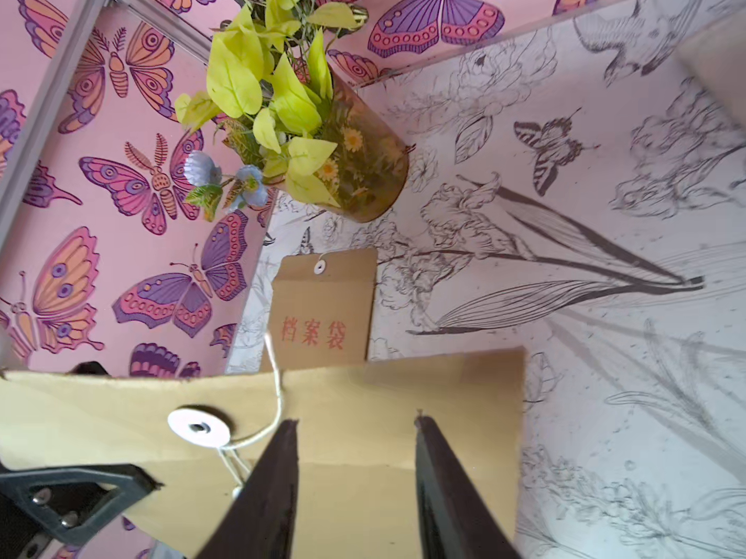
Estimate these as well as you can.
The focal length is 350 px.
To line up with the plant, the gripper should sidestep left.
As viewed by the camera, the gripper fingers sit, relative to the white disc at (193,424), on the right.
The plant is the target; the vertical direction the white disc needs to travel in the image is up.
With the white disc as reference, camera depth of the plant: farther.
